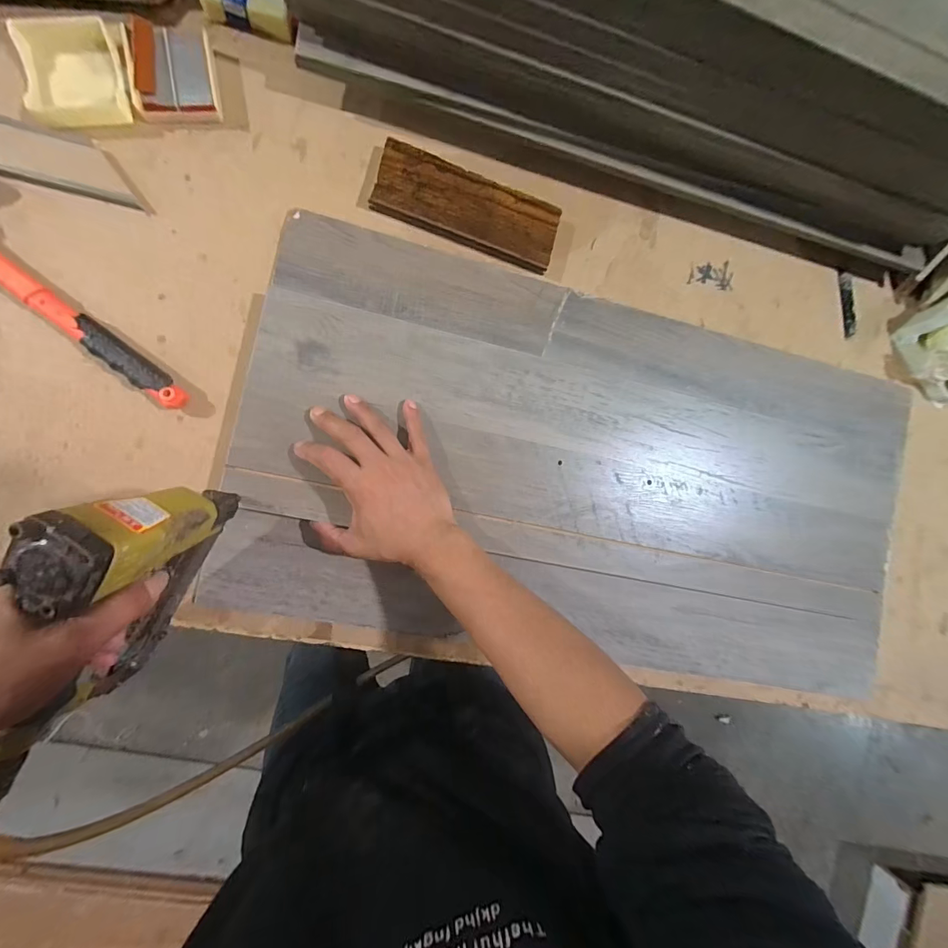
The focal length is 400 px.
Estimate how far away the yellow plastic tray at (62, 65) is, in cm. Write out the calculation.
Endpoints: (5, 20), (132, 123)
Real size ≈ 13.9 cm
Size in pixels = √((132 − 5)² + (123 − 20)²) = 164 px
Distance from the camera = focal length × real size / size in pixels = 400 × 13.9 / 164 = 33.9 cm
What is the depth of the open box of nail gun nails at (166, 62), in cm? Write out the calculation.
Endpoints: (172, 26), (172, 121)
Real size ≈ 8.4 cm
Size in pixels = 121 − 26 = 95 px
Distance from the camera = focal length × real size / size in pixels = 400 × 8.4 / 95 = 35.4 cm
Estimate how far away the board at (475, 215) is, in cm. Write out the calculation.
Endpoints: (376, 172), (554, 242)
Real size ≈ 18.8 cm
Size in pixels = √((554 − 376)² + (242 − 172)²) = 191 px
Distance from the camera = focal length × real size / size in pixels = 400 × 18.8 / 191 = 39.4 cm
